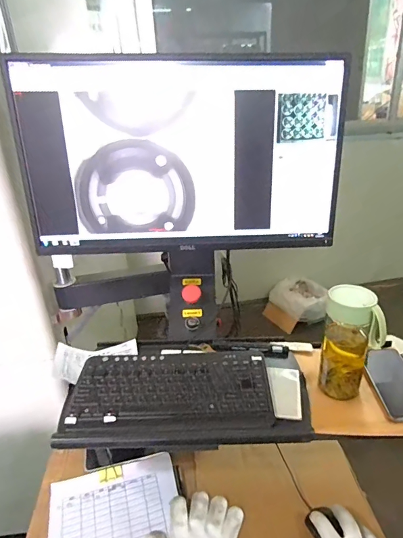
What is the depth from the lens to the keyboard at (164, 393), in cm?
62.4
